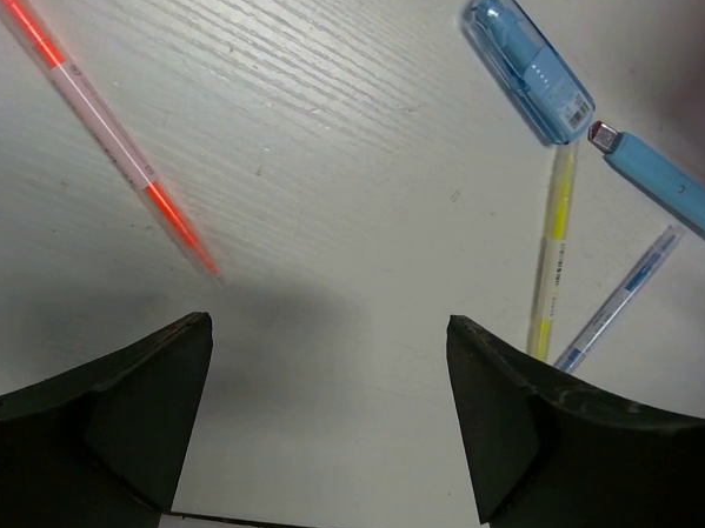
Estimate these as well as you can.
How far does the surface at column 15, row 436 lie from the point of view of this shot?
Approximately 6.2cm.
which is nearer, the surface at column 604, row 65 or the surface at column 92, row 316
The surface at column 92, row 316.
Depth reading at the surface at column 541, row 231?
Approximately 25.8cm.
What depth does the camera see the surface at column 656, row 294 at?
Approximately 30.8cm.
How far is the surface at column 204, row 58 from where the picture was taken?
Approximately 17.6cm.
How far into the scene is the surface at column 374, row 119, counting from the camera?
Approximately 20.6cm.
